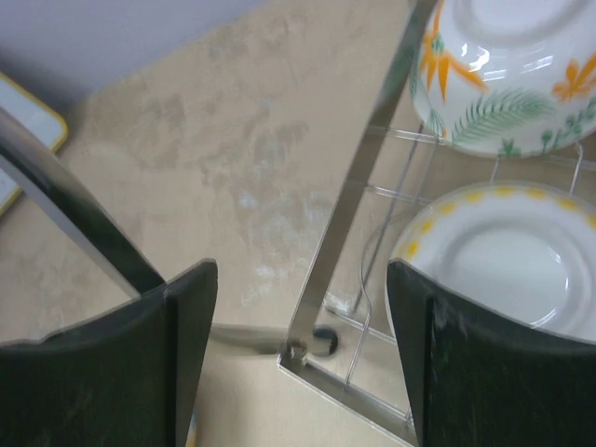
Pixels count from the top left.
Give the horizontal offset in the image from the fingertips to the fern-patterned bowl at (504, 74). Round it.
Approximately 10 centimetres to the right.
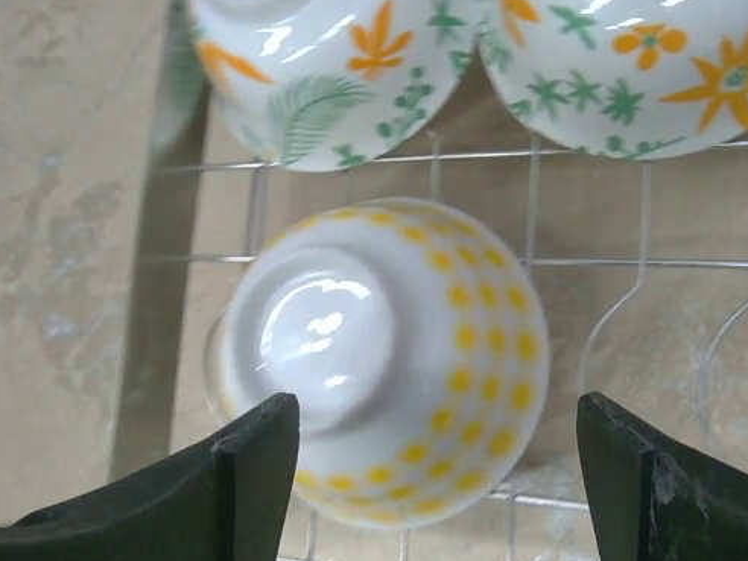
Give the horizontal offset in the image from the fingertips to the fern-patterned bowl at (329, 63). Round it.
Approximately 4 centimetres to the left.
